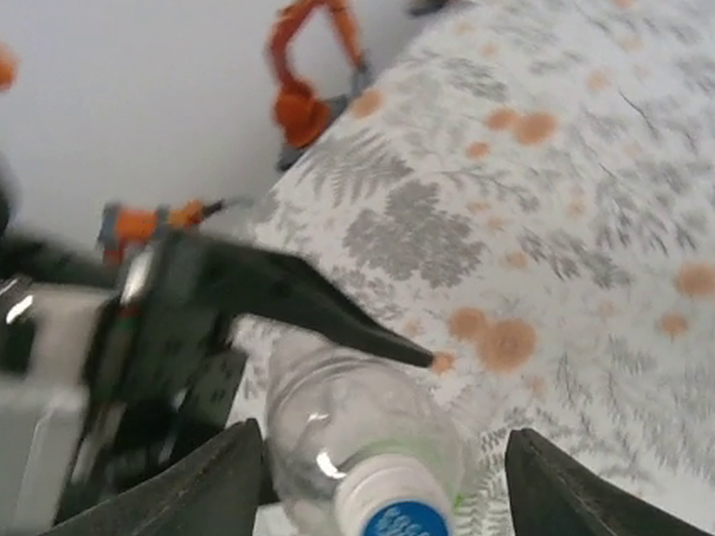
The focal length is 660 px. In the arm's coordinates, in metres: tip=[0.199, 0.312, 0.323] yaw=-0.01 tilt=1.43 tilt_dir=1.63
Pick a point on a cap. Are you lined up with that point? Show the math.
Cap: pixel (392, 508)
Where the gripper would land if lowered vertically: (445, 488)
Offset right in the image ≈ -0.012 m
Offset up in the image ≈ -0.006 m
Image right, in the arm's axes = (cos(yaw), sin(yaw)) = (cos(-0.01), sin(-0.01)) = (1.000, -0.010)
Image up, in the arm's axes = (-sin(yaw), cos(yaw)) = (0.010, 1.000)
Move = offset right × image right + offset up × image up = -0.012 × (1.000, -0.010) + (-0.006) × (0.010, 1.000) = (-0.012, -0.006) m
Goal = tip + move = (0.199, 0.312) + (-0.012, -0.006) = (0.187, 0.306) m
Length of the move = √((-0.012)² + (-0.006)²) = 0.013 m
Lined up (within 0.02 m)? 0.013 < 0.02, so yes
